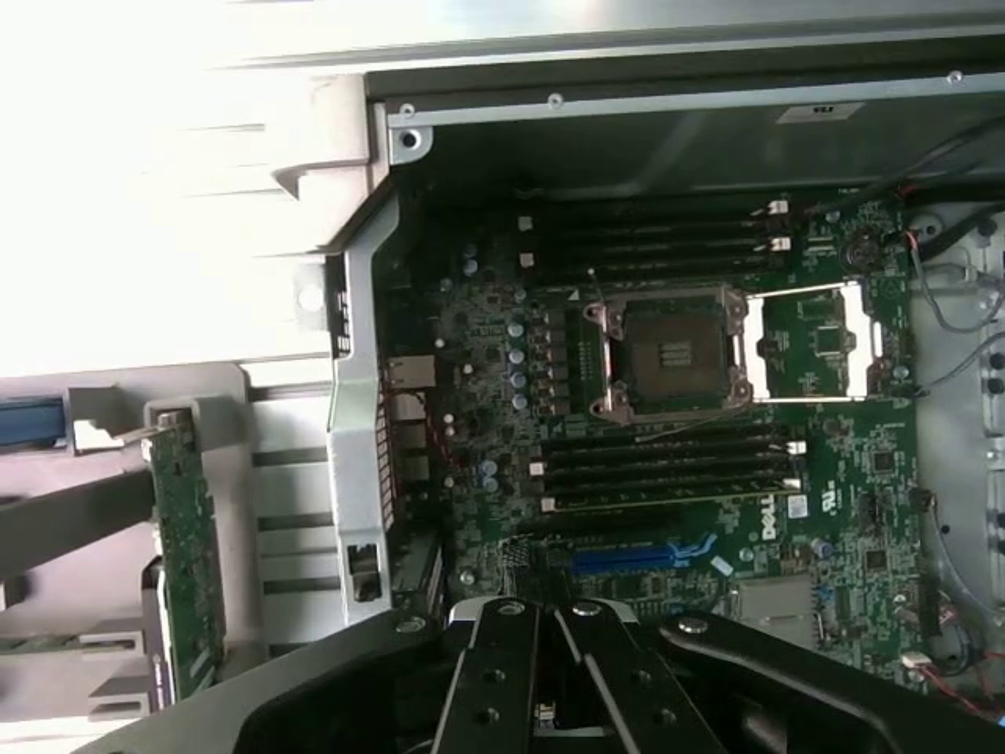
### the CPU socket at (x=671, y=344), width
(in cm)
8.1 cm

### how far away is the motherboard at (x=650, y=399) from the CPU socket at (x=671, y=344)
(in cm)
3.4 cm

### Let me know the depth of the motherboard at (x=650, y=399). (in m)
0.356 m

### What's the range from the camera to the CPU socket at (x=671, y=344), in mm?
356 mm

